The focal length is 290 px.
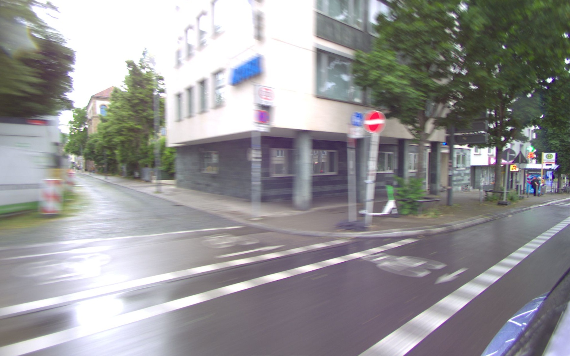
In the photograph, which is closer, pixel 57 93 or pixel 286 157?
pixel 286 157

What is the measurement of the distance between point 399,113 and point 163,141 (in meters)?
25.9

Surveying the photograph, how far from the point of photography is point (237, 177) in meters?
15.2

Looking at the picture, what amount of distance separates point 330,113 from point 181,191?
1163 centimetres

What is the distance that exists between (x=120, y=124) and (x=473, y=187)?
3748 centimetres

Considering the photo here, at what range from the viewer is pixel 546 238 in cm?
739

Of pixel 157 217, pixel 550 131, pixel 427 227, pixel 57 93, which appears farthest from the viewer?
pixel 550 131

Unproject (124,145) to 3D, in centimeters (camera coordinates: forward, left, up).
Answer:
(3389, 1805, 317)

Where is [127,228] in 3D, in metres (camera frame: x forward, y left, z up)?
(7.82, 4.07, -1.37)

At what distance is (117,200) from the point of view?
1421 cm

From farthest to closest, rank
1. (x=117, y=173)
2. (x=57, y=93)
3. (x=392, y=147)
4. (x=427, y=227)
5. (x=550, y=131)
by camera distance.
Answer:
(x=117, y=173)
(x=550, y=131)
(x=392, y=147)
(x=57, y=93)
(x=427, y=227)

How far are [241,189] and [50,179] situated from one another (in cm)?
766

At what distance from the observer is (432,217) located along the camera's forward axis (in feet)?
31.9

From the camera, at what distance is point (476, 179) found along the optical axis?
2884cm

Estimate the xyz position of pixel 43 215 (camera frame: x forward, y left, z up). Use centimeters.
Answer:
(874, 704, -117)

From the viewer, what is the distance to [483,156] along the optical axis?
92.7ft

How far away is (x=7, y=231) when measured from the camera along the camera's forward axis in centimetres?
698

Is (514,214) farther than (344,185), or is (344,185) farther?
(344,185)

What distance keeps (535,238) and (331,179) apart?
31.2ft

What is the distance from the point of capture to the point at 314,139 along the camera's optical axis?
15173 millimetres

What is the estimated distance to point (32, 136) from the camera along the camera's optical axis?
10.4m

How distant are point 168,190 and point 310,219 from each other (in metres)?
14.1

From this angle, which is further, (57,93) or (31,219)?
(57,93)
